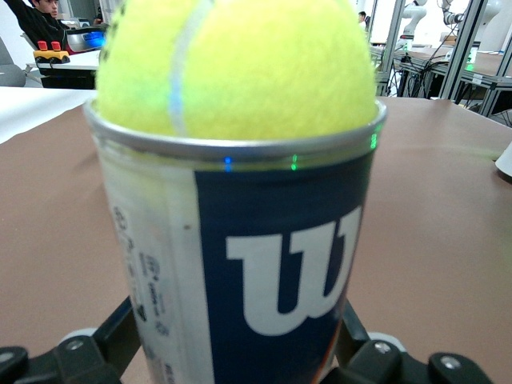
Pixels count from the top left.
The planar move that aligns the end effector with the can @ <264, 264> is 12 mm to the right and 53 mm up.
